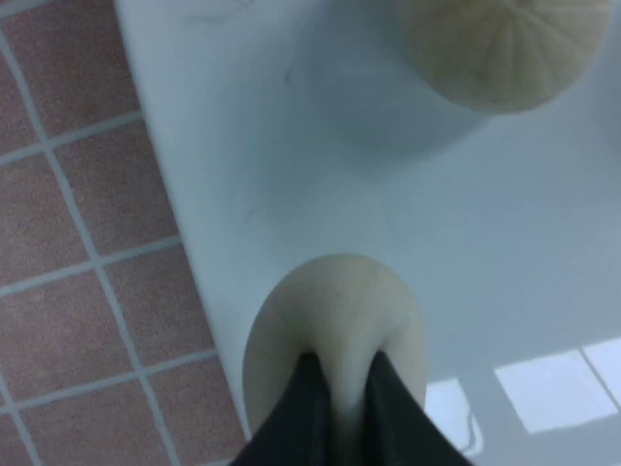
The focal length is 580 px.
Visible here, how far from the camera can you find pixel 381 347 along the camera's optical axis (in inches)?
4.32

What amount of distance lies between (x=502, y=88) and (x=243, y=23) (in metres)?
0.073

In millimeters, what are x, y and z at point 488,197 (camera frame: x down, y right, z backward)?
(-11, 54, -177)

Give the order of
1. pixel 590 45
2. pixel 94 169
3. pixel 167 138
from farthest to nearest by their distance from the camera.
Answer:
pixel 94 169 → pixel 167 138 → pixel 590 45

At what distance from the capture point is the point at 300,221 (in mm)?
179

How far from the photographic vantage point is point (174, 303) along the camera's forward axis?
7.60 inches

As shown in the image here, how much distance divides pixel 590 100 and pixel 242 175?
0.104 metres

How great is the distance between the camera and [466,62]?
0.142 metres

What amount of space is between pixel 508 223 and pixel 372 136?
0.050 metres

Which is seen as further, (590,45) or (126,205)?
(126,205)

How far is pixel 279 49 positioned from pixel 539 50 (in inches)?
2.78

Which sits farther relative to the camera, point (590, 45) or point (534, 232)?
point (534, 232)

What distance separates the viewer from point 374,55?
169 mm

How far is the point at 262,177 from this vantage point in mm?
176

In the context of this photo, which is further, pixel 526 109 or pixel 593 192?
pixel 593 192

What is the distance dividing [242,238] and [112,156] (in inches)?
1.92

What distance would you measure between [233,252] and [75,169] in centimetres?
5.7

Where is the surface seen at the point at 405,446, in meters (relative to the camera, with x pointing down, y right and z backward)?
(0.029, 0.013, -0.080)

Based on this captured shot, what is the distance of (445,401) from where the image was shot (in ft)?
0.619

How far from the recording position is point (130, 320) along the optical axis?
0.638ft

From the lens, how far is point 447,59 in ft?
0.471

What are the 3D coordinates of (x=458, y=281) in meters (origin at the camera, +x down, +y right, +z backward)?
(0.015, 0.046, -0.182)

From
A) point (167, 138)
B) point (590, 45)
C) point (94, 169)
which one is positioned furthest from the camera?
point (94, 169)
